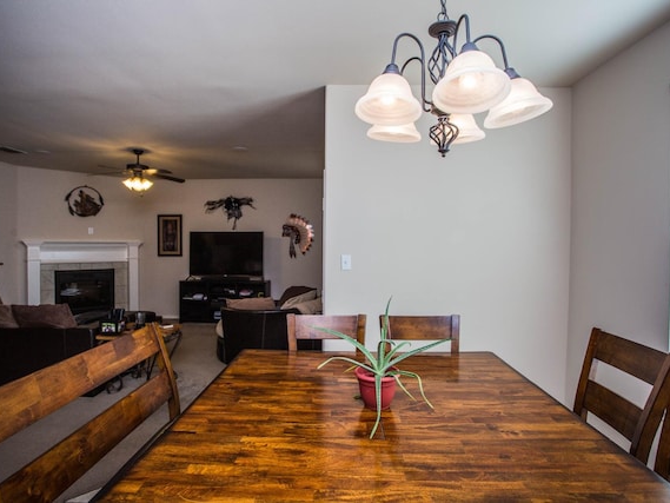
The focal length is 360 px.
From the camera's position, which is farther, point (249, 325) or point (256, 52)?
point (249, 325)

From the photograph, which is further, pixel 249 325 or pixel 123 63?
pixel 249 325

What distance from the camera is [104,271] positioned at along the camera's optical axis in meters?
6.16

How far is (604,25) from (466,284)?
1.72 m

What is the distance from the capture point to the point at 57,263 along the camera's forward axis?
19.0 ft

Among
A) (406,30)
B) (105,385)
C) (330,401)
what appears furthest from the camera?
(105,385)

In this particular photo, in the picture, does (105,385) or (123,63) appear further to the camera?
(105,385)

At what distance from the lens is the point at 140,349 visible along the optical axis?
1282 millimetres

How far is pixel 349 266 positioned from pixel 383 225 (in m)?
0.40

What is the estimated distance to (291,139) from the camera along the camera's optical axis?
4.09m

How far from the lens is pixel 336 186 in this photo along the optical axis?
8.95 feet

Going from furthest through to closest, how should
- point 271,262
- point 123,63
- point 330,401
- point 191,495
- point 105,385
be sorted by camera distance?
1. point 271,262
2. point 105,385
3. point 123,63
4. point 330,401
5. point 191,495

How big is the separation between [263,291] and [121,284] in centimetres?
249

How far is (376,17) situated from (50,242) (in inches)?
241

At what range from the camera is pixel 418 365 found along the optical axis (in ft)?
5.16

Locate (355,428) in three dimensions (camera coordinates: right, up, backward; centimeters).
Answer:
(6, -50, -104)

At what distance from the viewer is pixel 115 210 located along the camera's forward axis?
248 inches

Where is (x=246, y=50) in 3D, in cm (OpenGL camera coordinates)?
(-54, 122, -220)

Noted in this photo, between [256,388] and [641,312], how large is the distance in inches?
86.2

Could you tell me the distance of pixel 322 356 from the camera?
5.53ft

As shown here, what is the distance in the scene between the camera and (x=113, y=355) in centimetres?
113

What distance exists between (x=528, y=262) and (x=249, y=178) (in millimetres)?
4945

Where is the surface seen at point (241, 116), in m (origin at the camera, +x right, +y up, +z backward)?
(-0.86, 1.25, -3.36)
